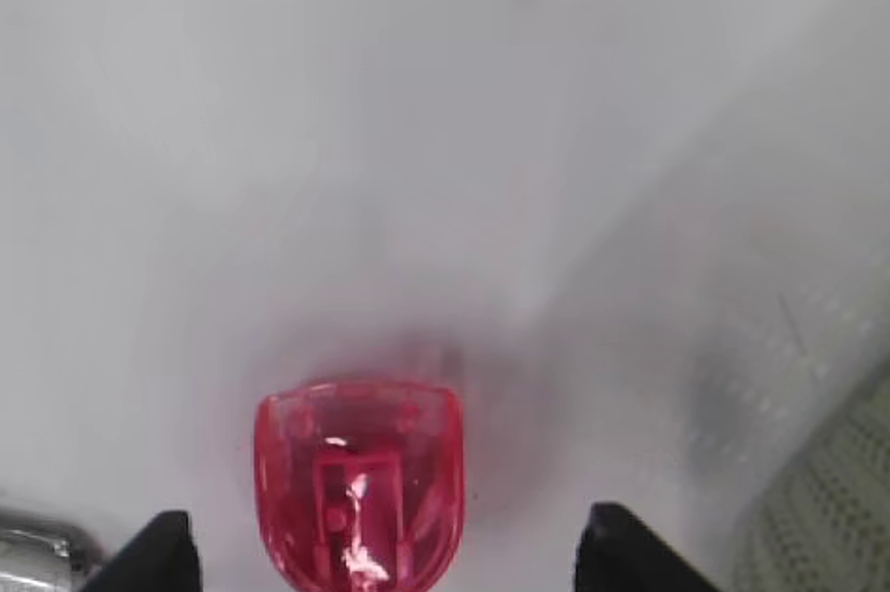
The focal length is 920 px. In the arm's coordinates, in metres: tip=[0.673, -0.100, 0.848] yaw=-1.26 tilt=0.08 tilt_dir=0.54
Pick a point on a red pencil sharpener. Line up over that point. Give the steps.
Red pencil sharpener: at (356, 459)
Going straight down, the gripper lands at: (382, 412)
Gap right in the image ≈ -0.004 m
Gap up in the image ≈ -0.008 m
Image right, in the arm's axes = (cos(yaw), sin(yaw)) = (cos(-1.26), sin(-1.26)) = (0.306, -0.952)
Image up, in the arm's axes = (-sin(yaw), cos(yaw)) = (0.952, 0.306)
Move = gap right × image right + gap up × image up = -0.004 × (0.306, -0.952) + (-0.008) × (0.952, 0.306) = (-0.009, 0.001) m
New position = tip + move = (0.673, -0.100) + (-0.009, 0.001) = (0.664, -0.099) m
Distance to move = √((-0.009)² + 0.001²) = 0.009 m
Lined up before the move (within 0.02 m)? 0.009 < 0.02, so yes
